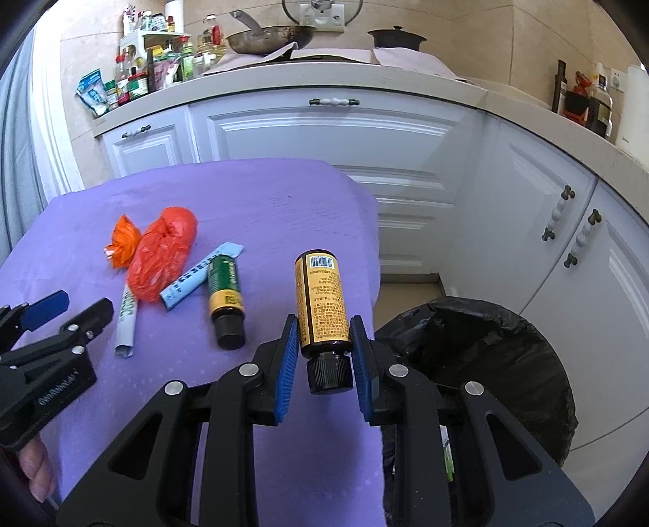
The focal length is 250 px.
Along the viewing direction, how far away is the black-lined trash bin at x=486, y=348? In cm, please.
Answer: It's roughly 25.3 centimeters from the lens.
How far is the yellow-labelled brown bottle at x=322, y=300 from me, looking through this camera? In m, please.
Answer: Roughly 0.114 meters from the viewpoint.
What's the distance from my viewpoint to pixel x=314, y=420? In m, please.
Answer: 0.112 meters, roughly.
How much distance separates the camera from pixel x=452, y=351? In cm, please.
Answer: Its depth is about 27.7 centimeters.
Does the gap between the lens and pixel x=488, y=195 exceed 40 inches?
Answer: no
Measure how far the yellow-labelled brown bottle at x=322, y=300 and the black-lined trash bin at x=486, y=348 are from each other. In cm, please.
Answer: Roughly 26.3 centimeters in a straight line.
